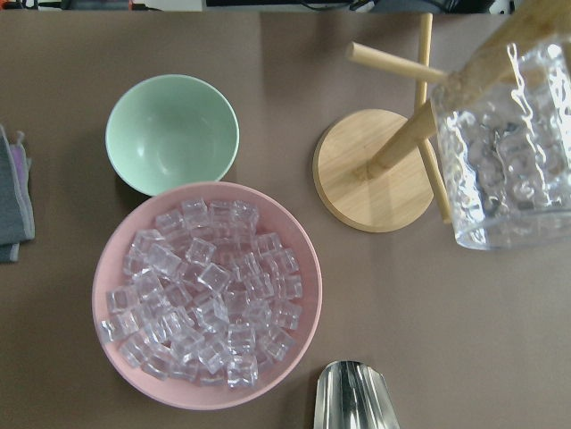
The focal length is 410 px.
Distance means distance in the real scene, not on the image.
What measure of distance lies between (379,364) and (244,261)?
0.658 feet

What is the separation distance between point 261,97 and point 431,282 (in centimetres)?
31.5

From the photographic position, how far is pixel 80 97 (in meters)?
0.502

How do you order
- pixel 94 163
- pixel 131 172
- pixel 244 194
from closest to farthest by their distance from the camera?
1. pixel 244 194
2. pixel 131 172
3. pixel 94 163

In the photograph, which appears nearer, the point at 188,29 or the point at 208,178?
the point at 208,178

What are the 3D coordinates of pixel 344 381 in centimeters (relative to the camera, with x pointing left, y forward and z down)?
(-6.4, 45.6, 18.5)

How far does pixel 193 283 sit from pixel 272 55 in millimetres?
315

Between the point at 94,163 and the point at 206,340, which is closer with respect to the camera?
the point at 206,340

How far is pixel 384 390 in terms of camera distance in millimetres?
462

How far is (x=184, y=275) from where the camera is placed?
0.430 metres

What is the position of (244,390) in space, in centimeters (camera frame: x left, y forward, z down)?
(3.9, 38.9, 16.7)

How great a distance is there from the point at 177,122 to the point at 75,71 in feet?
0.493

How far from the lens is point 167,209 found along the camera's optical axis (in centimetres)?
40.3

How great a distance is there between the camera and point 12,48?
504 millimetres

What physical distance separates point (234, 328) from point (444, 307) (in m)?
0.258

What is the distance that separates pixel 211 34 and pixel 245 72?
0.069 m

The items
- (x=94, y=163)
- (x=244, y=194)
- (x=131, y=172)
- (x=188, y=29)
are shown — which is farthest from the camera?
(x=188, y=29)

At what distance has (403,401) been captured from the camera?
0.472 metres

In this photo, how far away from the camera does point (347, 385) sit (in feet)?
1.486

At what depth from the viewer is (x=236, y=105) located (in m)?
0.526

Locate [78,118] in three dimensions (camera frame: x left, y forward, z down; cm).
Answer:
(25.0, 49.6, -11.4)

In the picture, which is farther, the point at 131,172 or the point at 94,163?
the point at 94,163

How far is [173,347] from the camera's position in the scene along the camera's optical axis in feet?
1.306
